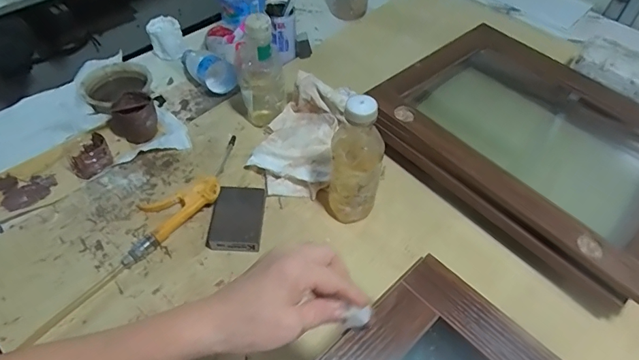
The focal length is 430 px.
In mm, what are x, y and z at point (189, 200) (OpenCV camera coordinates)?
(-196, 30, 640)

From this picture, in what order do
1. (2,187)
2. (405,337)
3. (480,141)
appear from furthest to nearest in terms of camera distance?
(480,141) → (2,187) → (405,337)

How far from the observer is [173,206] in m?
0.652

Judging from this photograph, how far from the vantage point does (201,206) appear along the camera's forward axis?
2.107 feet

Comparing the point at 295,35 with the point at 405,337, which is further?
the point at 295,35

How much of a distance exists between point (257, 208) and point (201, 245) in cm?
9.6

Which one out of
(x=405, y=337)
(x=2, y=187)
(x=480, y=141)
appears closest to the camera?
(x=405, y=337)

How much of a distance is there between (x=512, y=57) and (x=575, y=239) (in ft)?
1.352

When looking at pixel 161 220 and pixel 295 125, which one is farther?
pixel 295 125

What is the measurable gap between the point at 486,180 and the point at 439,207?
0.313ft

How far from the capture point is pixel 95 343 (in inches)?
12.56

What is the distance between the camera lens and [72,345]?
31.9cm

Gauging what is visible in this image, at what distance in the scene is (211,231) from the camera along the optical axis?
0.621m

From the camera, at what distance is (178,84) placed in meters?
0.875

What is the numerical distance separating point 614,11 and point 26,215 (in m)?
1.348

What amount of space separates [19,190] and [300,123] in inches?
18.56

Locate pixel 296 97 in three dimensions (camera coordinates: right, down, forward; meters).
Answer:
(-0.041, -0.149, 0.773)

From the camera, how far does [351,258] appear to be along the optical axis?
0.634m

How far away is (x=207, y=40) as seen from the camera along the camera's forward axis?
0.900 meters

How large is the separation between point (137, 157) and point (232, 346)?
495 mm

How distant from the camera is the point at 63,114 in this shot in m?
0.785

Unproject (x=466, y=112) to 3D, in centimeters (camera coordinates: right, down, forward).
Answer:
(29.3, -13.5, 85.2)

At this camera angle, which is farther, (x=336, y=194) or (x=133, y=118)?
(x=133, y=118)
